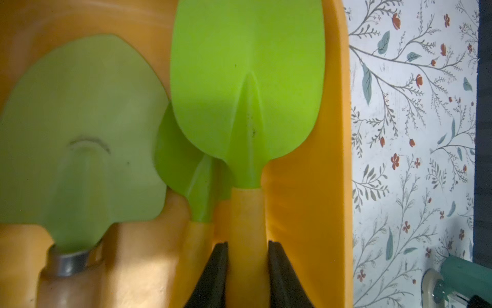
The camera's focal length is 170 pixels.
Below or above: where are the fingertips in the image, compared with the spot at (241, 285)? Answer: above
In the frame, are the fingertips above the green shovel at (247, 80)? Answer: no
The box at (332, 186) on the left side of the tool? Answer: no
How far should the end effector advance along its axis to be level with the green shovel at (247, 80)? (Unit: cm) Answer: 2.4
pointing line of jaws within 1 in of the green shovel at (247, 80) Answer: no
